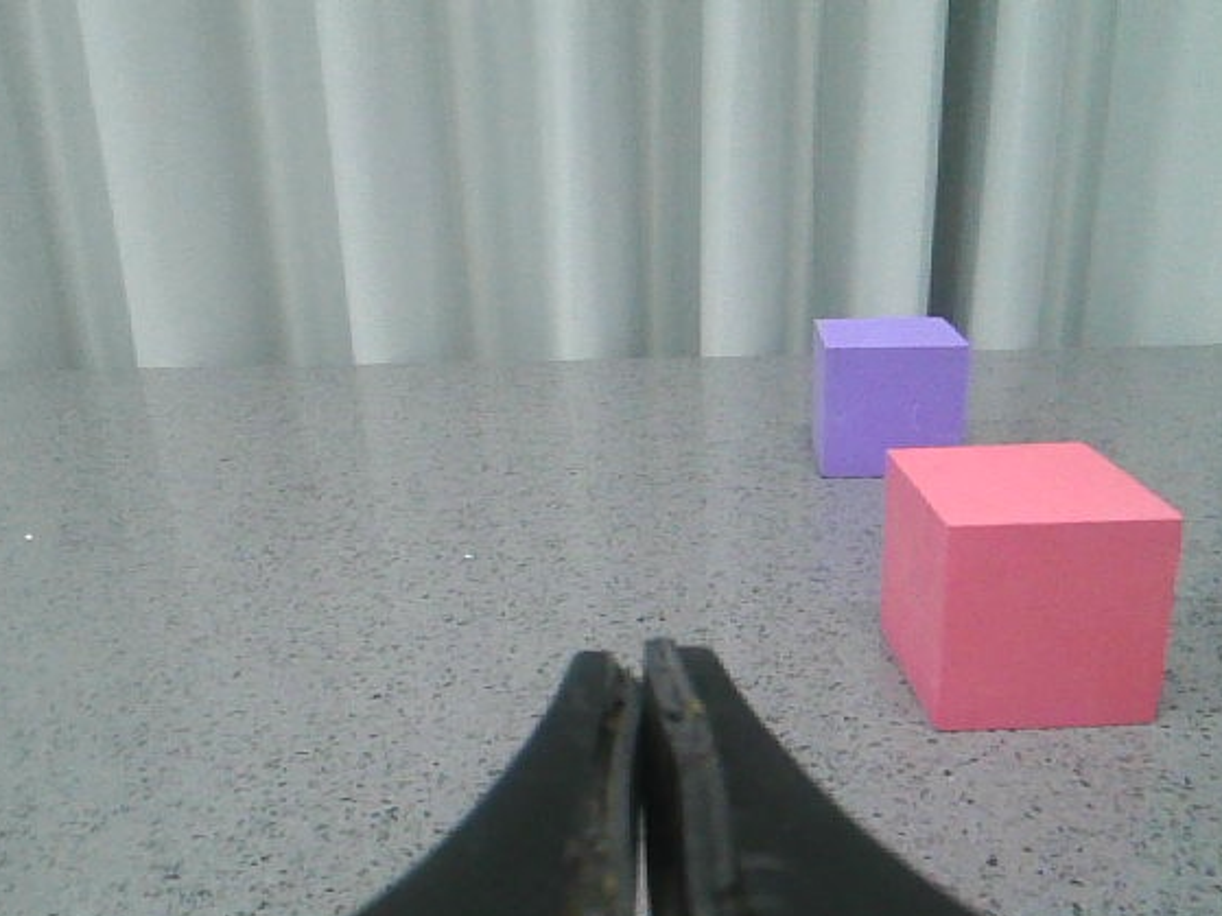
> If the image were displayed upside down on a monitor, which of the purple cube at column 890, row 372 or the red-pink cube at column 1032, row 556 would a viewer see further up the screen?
the red-pink cube
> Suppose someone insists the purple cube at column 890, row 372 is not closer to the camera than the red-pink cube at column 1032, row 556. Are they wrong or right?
right
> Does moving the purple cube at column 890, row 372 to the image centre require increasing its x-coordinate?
no
